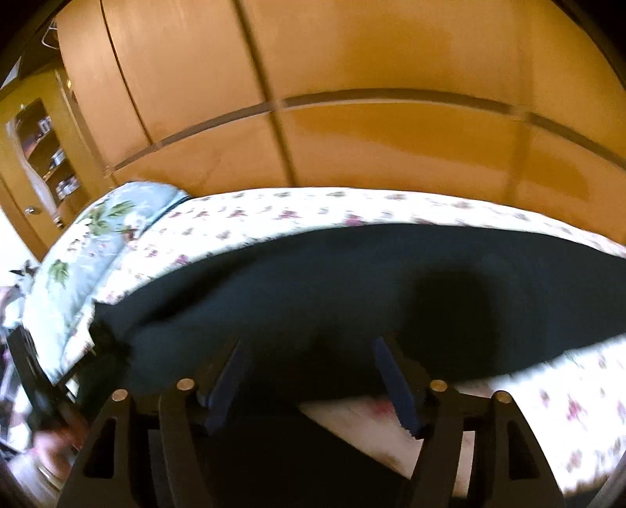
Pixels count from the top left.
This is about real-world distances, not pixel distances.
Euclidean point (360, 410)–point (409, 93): 0.371m
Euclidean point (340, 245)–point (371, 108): 0.214m
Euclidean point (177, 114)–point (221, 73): 0.160m
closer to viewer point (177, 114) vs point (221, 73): point (221, 73)
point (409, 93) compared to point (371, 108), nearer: point (409, 93)
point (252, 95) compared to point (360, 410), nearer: point (360, 410)
